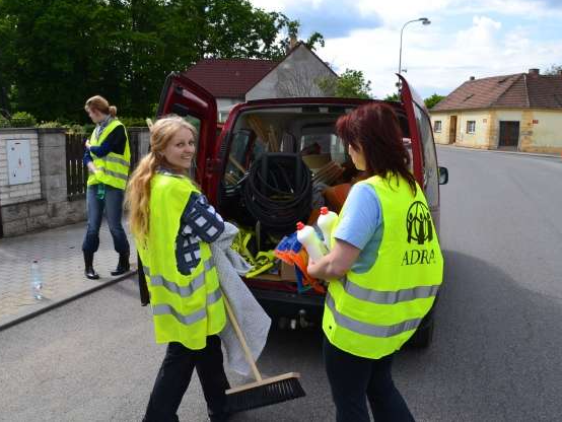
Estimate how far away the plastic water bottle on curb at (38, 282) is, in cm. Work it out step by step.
Edges: (35, 259), (38, 300)
Physical size: about 39.3 cm
Size in the image = sqrt((38 - 35)^2 + (300 - 259)^2) = 41 px
Focal length: about 520 px
Depth = focal length * physical size / size in the image = 520 * 39.3 / 41 = 498.4 cm
